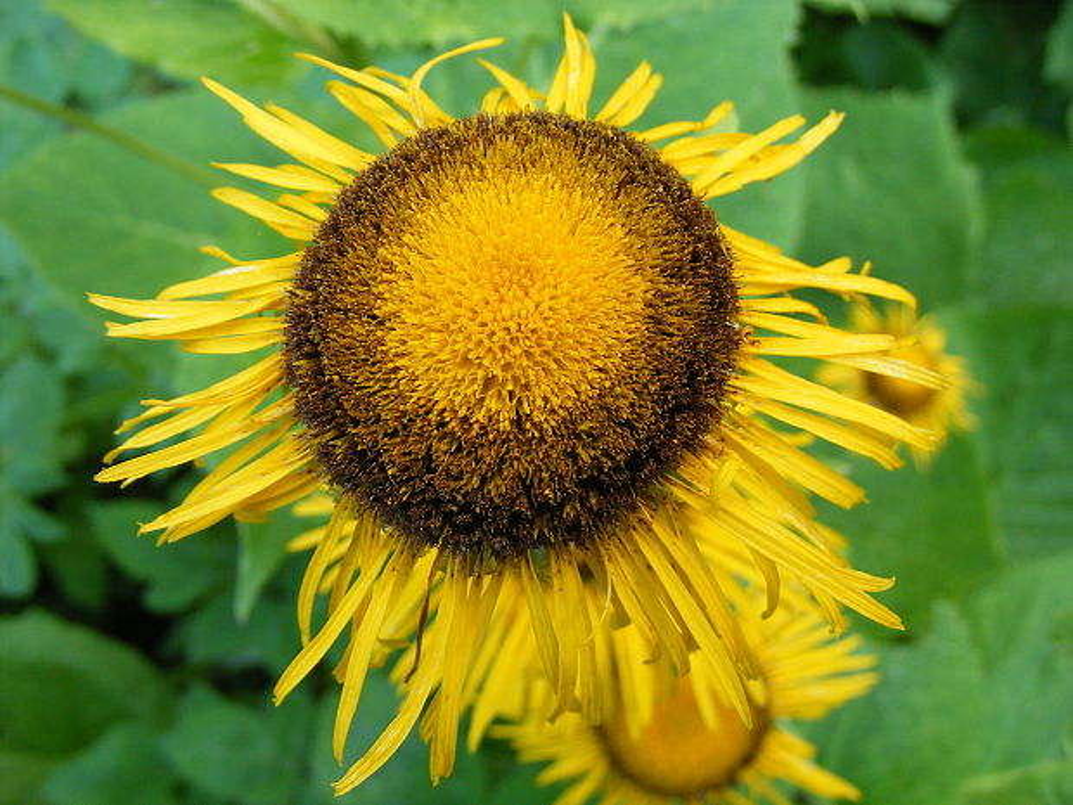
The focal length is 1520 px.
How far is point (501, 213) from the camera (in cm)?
10.9
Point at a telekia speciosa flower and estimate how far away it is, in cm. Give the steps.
Pixel: (521, 386)
Endpoints: (92, 296), (923, 442)
Apparent span = sqrt((923 - 92)^2 + (442 - 296)^2) = 844 px
True span ≈ 6.3 cm
Depth = focal length * true span / apparent span = 1520 * 6.3 / 844 = 11.3 cm
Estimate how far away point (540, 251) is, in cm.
10.8
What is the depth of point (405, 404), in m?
0.11
